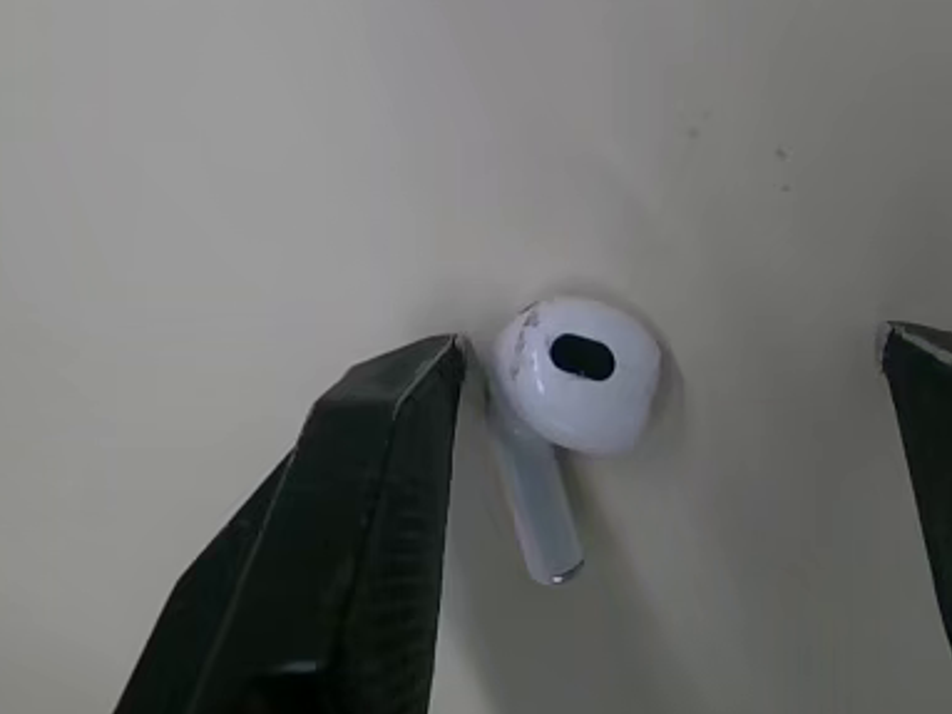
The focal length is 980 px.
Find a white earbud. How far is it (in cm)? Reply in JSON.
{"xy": [575, 366], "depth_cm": 9.8}
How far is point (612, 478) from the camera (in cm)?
10.3
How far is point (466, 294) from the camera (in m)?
0.100
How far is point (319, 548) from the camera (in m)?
0.067
